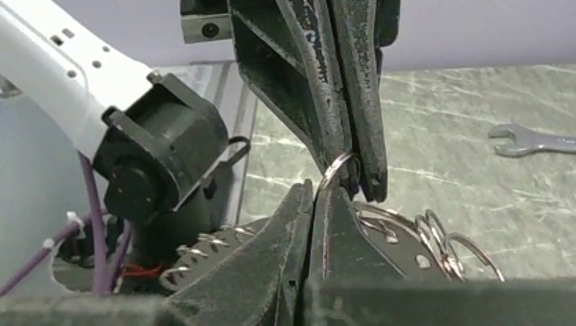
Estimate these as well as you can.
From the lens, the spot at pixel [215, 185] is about 56 centimetres away.
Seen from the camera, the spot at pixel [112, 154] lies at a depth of 42 centimetres.
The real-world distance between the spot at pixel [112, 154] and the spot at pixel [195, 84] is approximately 31 centimetres.
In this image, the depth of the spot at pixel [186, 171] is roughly 42 centimetres.
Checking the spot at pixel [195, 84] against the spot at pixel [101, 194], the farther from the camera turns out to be the spot at pixel [195, 84].
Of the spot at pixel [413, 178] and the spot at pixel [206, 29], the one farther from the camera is the spot at pixel [413, 178].
